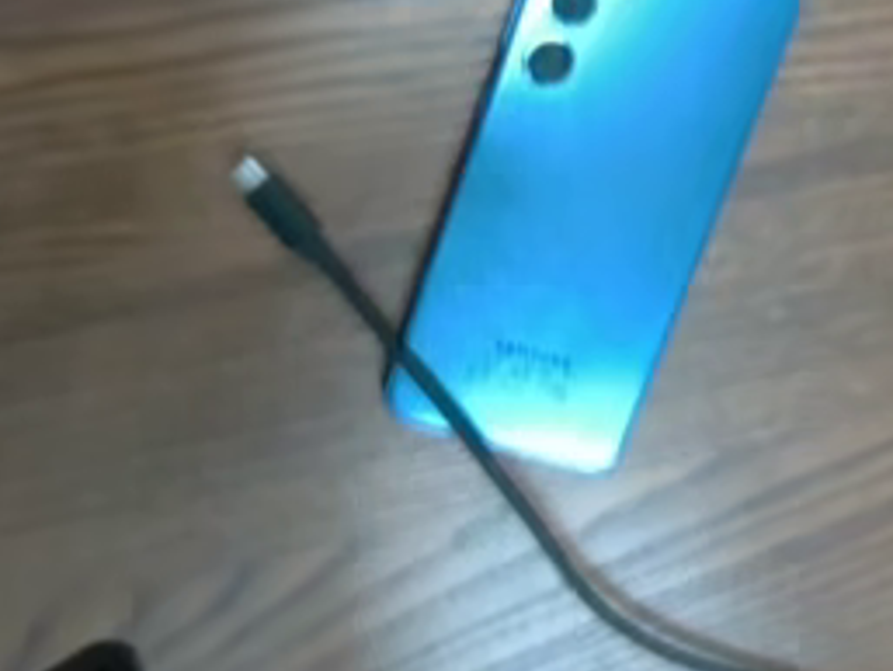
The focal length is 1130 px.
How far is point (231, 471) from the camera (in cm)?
33.1
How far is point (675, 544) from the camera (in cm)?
37.0
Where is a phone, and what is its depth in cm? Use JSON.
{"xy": [651, 22], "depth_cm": 30.7}
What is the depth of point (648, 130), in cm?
31.6
